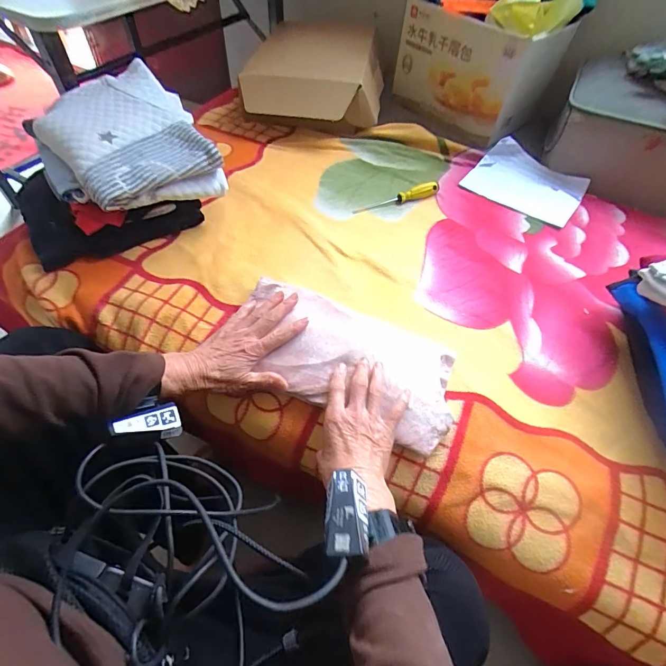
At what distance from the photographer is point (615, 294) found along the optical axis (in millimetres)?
556

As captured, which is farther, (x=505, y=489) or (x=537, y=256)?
(x=537, y=256)

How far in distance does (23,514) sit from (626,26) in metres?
1.26

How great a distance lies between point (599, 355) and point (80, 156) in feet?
2.65

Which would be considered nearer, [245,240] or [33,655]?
[33,655]

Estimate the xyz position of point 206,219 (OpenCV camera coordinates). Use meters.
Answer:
(-0.220, -0.199, 0.678)

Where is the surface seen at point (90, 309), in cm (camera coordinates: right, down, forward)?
(-35.5, -3.4, 56.7)

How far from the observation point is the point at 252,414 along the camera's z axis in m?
0.50

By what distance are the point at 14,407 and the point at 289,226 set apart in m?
0.47

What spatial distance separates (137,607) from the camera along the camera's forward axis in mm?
324

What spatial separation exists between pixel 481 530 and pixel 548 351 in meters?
0.27

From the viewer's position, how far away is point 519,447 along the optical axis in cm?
46.7

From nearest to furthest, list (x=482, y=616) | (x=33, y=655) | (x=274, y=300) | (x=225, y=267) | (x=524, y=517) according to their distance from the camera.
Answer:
(x=33, y=655)
(x=482, y=616)
(x=524, y=517)
(x=274, y=300)
(x=225, y=267)

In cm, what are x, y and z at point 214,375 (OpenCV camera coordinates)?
(-14.4, 5.1, 47.2)

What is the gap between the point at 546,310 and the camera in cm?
60.7

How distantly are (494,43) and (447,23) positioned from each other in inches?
3.84

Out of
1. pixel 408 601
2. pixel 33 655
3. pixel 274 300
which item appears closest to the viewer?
pixel 33 655

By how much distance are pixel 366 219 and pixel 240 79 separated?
0.43 m

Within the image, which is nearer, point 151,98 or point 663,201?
point 151,98

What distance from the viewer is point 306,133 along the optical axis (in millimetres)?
846

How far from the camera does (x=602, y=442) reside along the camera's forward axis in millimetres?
486

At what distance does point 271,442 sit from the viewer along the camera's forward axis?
500 millimetres

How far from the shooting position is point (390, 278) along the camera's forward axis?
2.041 feet
